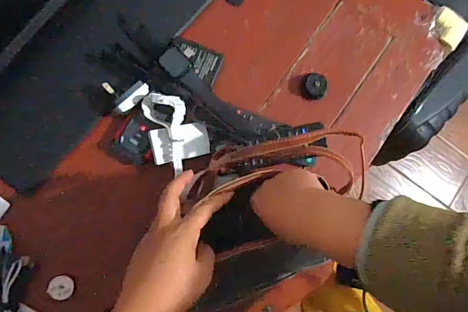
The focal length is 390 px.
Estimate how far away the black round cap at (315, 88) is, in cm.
62.1
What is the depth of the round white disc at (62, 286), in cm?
54.6
